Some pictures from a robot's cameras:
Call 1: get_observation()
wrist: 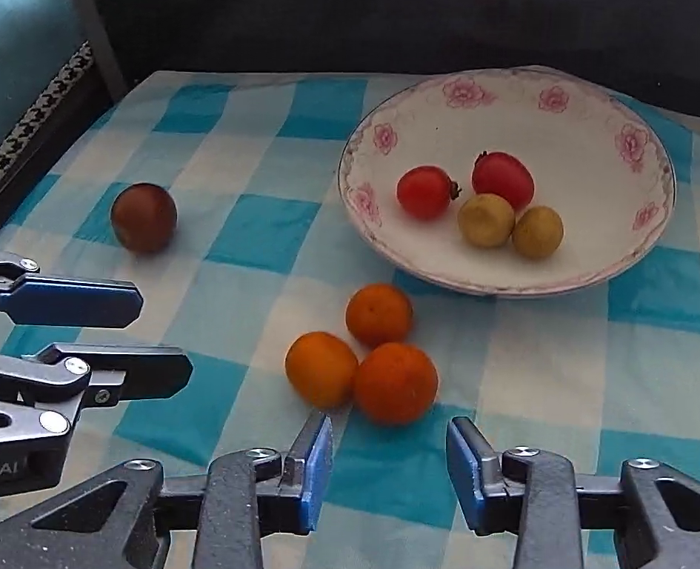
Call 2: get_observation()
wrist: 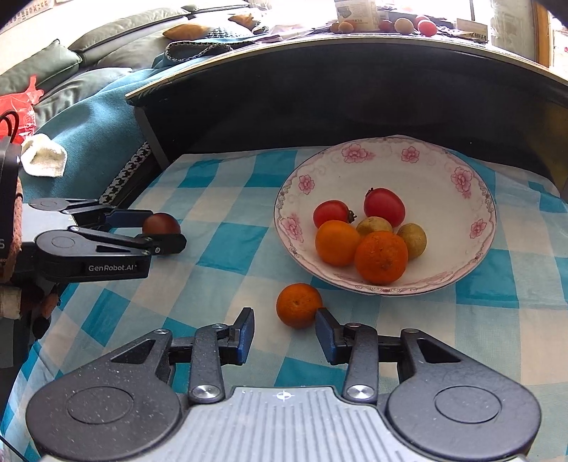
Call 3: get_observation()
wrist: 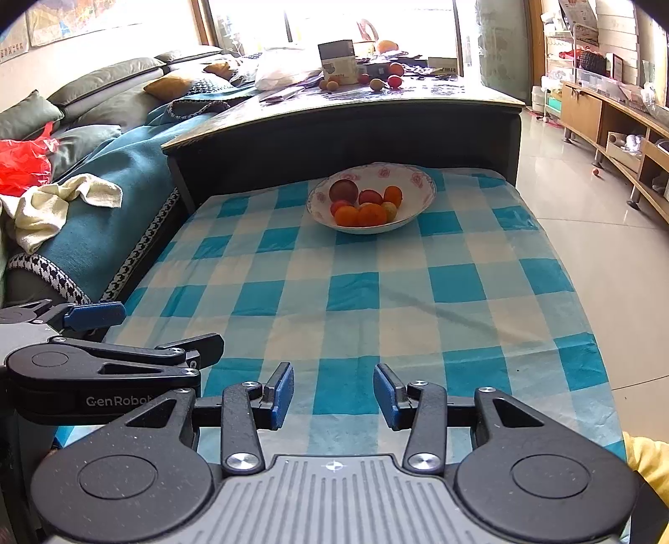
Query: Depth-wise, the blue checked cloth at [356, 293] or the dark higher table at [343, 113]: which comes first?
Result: blue checked cloth
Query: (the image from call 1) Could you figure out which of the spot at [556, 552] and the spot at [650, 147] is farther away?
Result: spot at [650, 147]
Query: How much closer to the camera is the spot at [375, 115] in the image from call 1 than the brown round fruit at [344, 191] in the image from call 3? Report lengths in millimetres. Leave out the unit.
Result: 101
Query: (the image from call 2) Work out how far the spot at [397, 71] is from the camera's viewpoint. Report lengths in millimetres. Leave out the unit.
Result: 184
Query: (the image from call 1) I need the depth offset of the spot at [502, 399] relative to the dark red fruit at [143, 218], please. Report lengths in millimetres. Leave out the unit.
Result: -68
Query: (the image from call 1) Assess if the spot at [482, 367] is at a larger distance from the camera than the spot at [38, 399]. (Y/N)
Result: Y
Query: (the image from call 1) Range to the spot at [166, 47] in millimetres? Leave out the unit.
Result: 415
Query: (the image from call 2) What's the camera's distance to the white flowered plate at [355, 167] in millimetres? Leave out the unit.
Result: 245
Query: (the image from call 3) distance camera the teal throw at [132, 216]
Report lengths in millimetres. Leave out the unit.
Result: 418
